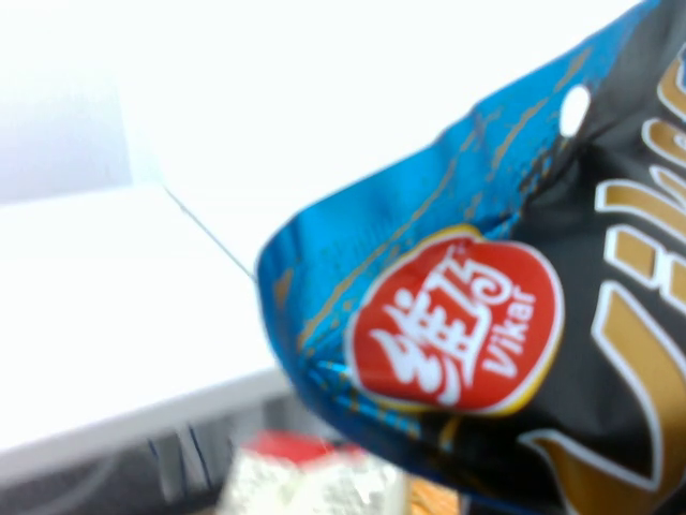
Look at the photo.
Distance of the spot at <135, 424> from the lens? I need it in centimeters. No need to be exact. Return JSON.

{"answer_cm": 63}

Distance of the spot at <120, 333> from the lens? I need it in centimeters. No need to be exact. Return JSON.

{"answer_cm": 73}

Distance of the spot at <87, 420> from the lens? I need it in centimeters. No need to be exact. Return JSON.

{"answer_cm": 61}

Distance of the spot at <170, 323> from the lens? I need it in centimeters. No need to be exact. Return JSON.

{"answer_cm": 75}

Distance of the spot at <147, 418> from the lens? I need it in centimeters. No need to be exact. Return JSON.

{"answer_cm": 64}

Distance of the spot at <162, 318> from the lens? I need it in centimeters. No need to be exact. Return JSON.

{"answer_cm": 76}

